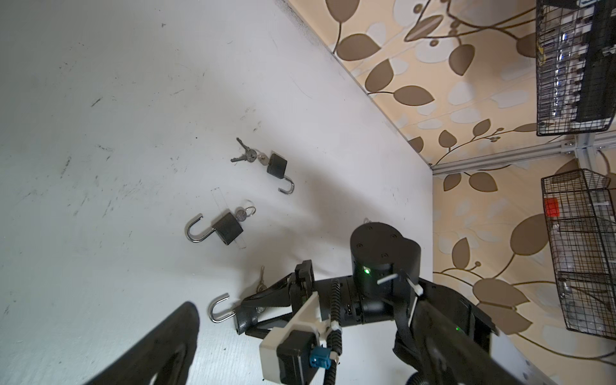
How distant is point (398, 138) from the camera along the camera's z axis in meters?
0.72

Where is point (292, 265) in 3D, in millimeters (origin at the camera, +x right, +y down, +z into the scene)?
(-27, 119, 368)

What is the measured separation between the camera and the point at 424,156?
35.06 inches

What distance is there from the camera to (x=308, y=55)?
45.6 cm

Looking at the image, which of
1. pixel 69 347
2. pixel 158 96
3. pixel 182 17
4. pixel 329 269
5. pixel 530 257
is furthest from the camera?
pixel 530 257

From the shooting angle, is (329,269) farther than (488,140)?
No

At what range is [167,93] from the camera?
268mm

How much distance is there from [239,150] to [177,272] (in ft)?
0.56

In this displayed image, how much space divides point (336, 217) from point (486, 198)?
70.0 centimetres

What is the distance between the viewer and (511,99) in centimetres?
57.8

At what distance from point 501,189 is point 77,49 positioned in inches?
43.41

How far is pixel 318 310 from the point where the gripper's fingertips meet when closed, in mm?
180

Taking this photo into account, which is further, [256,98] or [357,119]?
[357,119]

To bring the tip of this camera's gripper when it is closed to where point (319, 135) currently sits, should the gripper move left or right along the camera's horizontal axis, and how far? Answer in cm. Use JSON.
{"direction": "right", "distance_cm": 2.6}

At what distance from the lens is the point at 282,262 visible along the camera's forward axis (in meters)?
0.35

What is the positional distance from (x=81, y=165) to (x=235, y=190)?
0.16 meters

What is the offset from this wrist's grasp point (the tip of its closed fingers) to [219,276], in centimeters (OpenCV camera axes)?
(-11.6, 5.5, 19.2)

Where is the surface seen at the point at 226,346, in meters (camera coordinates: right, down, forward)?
(-0.107, 0.191, 0.283)

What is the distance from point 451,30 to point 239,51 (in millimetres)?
444

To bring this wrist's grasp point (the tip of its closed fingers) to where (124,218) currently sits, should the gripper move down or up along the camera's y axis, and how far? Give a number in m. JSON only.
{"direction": "up", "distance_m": 0.024}

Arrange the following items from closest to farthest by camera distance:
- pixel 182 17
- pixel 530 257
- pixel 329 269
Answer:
pixel 182 17
pixel 329 269
pixel 530 257

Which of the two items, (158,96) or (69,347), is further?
(158,96)

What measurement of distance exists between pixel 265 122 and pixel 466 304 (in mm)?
364

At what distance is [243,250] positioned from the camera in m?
0.31

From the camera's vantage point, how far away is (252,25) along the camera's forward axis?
0.37 metres

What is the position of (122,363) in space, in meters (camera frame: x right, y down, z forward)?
(-0.054, 0.047, 0.062)

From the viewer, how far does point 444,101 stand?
626 millimetres
